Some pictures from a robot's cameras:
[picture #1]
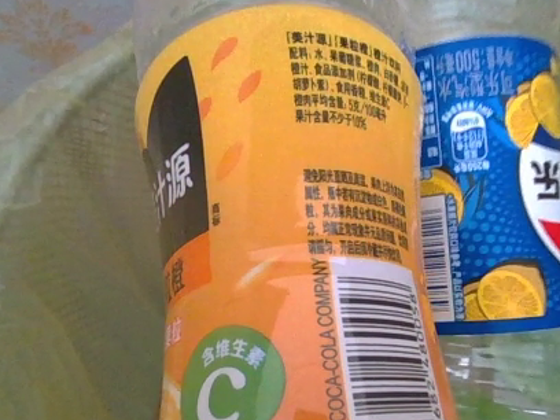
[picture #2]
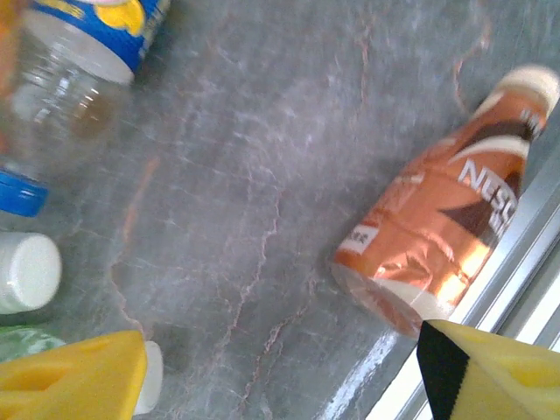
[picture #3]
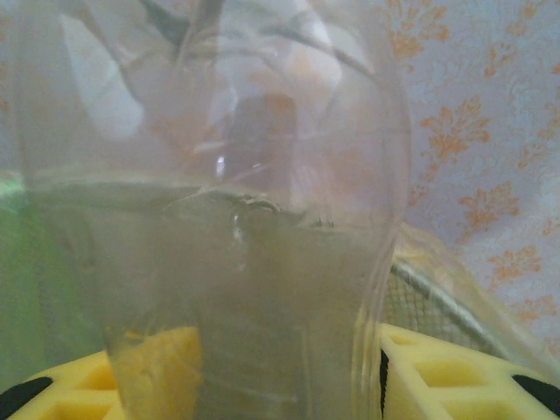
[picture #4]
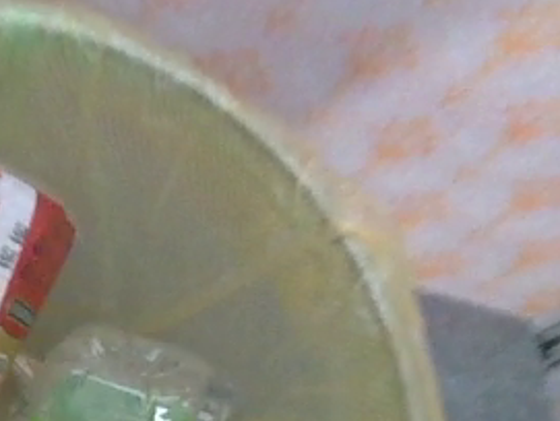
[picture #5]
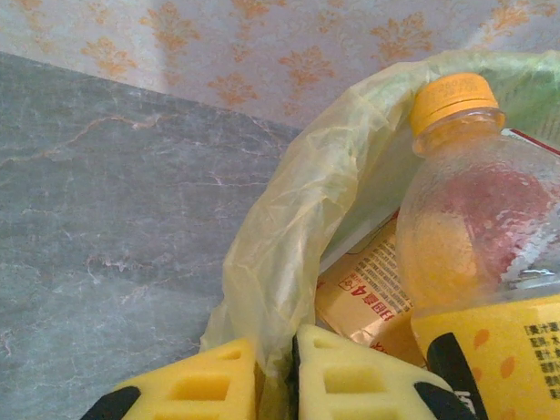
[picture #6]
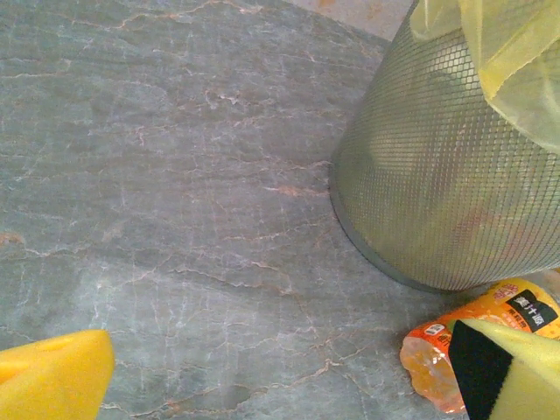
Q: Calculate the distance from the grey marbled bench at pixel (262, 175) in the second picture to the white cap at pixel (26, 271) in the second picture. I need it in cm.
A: Approximately 13.4cm.
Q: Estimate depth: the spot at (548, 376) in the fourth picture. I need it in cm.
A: Roughly 82.4cm from the viewpoint.
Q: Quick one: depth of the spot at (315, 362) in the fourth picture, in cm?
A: 33.0cm.
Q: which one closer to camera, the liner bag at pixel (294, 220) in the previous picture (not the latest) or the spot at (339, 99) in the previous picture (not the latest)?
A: The liner bag at pixel (294, 220) in the previous picture (not the latest) is nearer.
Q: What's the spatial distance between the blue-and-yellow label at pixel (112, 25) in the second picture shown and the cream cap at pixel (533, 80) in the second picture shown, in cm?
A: Straight line: 22.5cm.
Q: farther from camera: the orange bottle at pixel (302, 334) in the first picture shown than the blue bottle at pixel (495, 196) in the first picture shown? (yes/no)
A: No
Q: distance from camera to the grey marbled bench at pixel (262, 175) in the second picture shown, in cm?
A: Roughly 21.2cm.
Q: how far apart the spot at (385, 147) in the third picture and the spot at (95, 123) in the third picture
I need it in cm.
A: They're about 23.0cm apart.
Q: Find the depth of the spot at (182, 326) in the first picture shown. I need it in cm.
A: 7.7cm or so.
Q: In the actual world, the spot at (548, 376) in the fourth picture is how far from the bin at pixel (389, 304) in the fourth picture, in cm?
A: Looks like 56.6cm.
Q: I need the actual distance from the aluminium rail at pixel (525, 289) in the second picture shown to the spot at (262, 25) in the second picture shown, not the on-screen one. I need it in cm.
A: Close to 22.8cm.
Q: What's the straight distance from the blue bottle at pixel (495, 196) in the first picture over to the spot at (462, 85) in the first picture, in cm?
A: Close to 3.0cm.
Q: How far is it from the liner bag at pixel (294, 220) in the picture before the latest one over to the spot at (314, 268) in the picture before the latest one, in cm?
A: roughly 1.4cm
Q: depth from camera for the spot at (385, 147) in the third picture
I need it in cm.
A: 28.4cm from the camera.
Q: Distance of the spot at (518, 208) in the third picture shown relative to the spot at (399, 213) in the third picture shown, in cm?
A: Close to 11.2cm.
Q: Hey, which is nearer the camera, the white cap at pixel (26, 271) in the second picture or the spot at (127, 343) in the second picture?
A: The spot at (127, 343) in the second picture.
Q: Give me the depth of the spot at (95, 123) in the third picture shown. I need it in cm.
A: The depth is 26.1cm.
